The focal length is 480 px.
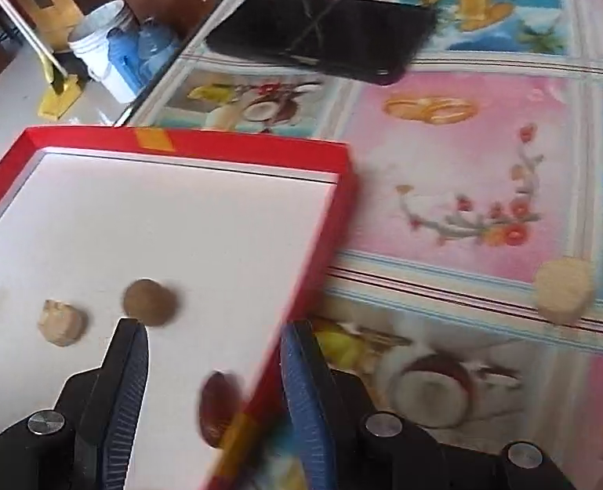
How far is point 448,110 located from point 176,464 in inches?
8.60

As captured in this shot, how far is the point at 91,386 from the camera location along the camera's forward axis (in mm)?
89

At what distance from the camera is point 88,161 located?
31.1 cm

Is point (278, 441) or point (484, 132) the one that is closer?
point (278, 441)

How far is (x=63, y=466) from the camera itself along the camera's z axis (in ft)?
0.226

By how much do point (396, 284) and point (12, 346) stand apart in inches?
8.30

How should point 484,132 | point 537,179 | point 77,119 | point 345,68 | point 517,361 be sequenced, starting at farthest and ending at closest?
point 77,119 → point 345,68 → point 484,132 → point 537,179 → point 517,361

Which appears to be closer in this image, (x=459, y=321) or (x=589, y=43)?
(x=459, y=321)

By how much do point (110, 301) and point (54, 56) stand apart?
2354 mm

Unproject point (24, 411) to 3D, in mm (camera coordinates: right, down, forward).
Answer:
(-139, 91, 210)

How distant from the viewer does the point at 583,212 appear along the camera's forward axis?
0.624 ft

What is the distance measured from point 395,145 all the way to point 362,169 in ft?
0.074

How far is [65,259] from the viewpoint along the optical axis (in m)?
0.263

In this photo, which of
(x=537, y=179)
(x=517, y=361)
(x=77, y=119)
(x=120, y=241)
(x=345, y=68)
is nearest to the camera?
(x=517, y=361)

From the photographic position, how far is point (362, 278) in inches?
8.35

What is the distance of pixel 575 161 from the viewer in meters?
0.204

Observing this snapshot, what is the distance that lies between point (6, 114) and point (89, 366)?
2.847 meters

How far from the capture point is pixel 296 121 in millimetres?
285

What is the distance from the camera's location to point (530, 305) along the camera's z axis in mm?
178

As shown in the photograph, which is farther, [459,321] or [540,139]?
[540,139]

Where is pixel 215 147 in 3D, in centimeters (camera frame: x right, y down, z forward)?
(-4.6, -5.3, 25.4)

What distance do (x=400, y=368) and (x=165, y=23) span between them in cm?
169.8

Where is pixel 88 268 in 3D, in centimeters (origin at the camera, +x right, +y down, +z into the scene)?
(-11.9, 1.5, 25.4)
